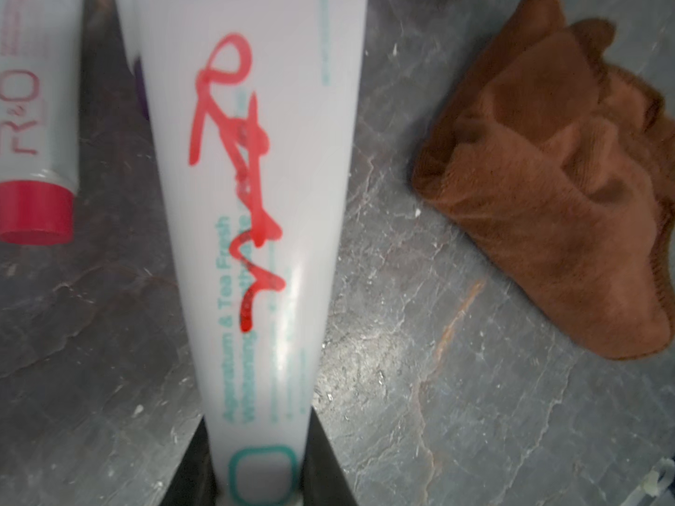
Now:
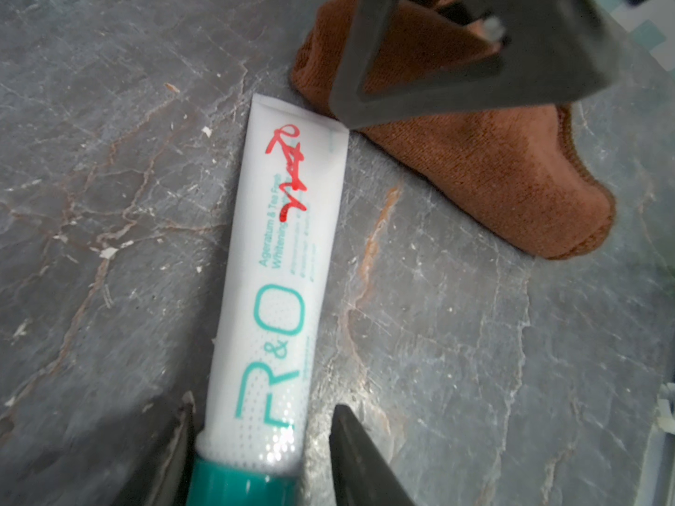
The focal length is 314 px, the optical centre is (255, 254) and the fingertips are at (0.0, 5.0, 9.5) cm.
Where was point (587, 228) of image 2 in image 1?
[641, 350]
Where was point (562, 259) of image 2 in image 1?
[611, 359]
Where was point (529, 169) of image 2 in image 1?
[604, 307]
